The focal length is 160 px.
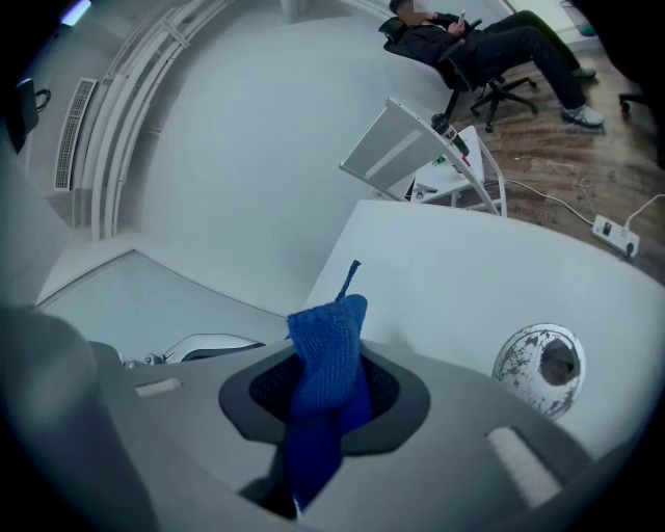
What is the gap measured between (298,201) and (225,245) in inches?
30.09

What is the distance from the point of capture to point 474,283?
0.108 m

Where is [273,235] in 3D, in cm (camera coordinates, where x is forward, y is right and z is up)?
(131.2, -49.6, 24.2)

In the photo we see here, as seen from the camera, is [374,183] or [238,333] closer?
[374,183]

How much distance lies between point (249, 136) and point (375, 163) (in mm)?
1240

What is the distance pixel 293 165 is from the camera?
1.188 m

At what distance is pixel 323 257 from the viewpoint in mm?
1430

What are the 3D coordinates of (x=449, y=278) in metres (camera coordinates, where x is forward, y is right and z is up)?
(0.133, 0.116, -0.016)

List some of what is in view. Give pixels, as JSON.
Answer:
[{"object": "cloth", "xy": [326, 379]}, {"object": "person", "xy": [469, 36]}]

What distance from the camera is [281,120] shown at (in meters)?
1.049

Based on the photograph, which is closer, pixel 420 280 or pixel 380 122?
pixel 420 280

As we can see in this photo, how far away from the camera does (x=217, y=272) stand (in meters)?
1.287

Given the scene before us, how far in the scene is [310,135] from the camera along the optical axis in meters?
1.128

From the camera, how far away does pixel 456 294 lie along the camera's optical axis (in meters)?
0.120

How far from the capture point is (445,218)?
0.158 m

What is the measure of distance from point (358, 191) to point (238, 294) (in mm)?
1471

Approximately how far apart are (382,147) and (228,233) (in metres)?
1.352

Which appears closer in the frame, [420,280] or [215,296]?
[420,280]
